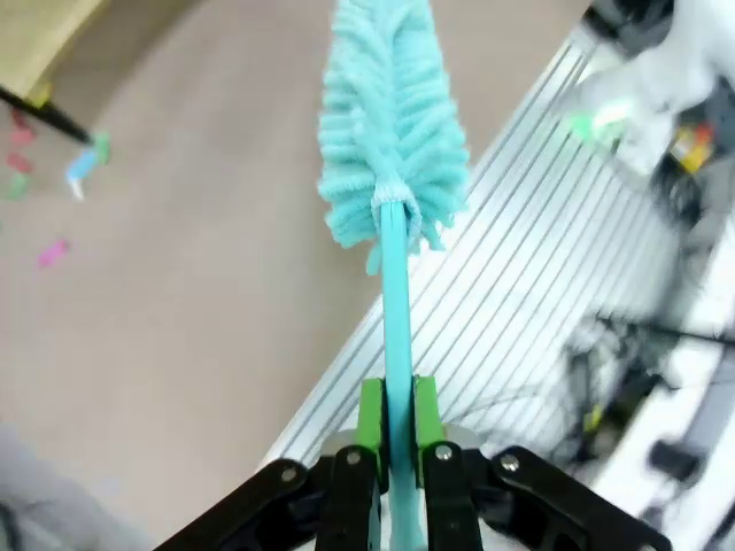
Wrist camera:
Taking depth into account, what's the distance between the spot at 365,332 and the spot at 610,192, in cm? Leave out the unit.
51.3
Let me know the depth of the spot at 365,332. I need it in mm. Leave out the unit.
601
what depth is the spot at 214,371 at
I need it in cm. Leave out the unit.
44.2
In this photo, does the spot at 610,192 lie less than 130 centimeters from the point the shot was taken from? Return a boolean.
True
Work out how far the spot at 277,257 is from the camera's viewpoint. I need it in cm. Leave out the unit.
44.7
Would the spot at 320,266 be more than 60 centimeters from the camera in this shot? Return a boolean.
False
